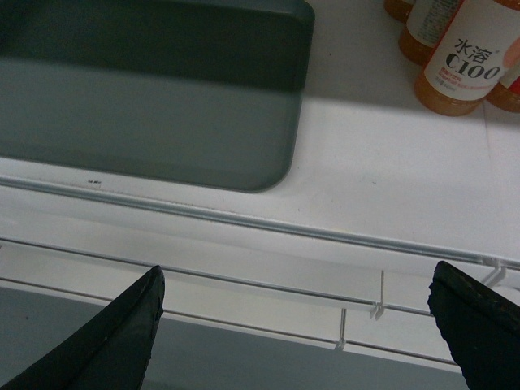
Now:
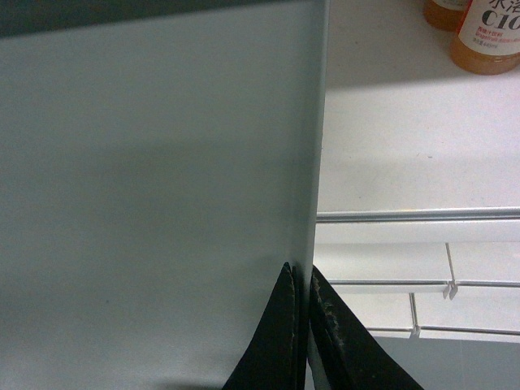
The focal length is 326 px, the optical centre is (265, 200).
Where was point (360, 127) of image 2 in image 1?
[315, 139]
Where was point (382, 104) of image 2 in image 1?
[341, 121]
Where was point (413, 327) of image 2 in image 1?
[339, 339]
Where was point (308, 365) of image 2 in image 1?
on the gripper
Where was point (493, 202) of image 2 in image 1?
[421, 238]
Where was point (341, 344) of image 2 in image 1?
on the gripper
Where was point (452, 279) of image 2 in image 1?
[380, 301]
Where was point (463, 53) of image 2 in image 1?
[425, 88]
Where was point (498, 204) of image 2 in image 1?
[425, 240]
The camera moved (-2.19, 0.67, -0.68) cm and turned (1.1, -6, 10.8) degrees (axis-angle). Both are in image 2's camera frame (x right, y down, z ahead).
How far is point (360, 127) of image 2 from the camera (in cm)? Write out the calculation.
In image 1: (315, 139)
Lens distortion: small
Corrected for the turn = (315, 139) rotated by (-1.1, 6, -10.8) degrees = (338, 133)
Parallax in x = 338 - 360 = -22 px
Pixels from centre = 338 - 265 = 73 px
Depth = (focal length · move right - pixels from centre · move ahead) / parallax = (326 · (-2.19) - 73 · (-0.68)) / (-22) = (-713.94 - (-49.64)) / (-22) = -664.3 / (-22) = 30.2 cm
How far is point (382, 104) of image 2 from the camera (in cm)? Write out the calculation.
In image 1: (341, 121)
Lens distortion: small
Corrected for the turn = (341, 121) rotated by (-1.1, 6, -10.8) degrees = (361, 109)
Parallax in x = 361 - 382 = -21 px
Pixels from centre = 361 - 265 = 96 px
Depth = (focal length · move right - pixels from centre · move ahead) / parallax = (326 · (-2.19) - 96 · (-0.68)) / (-21) = (-713.94 - (-65.28)) / (-21) = -648.66 / (-21) = 30.9 cm
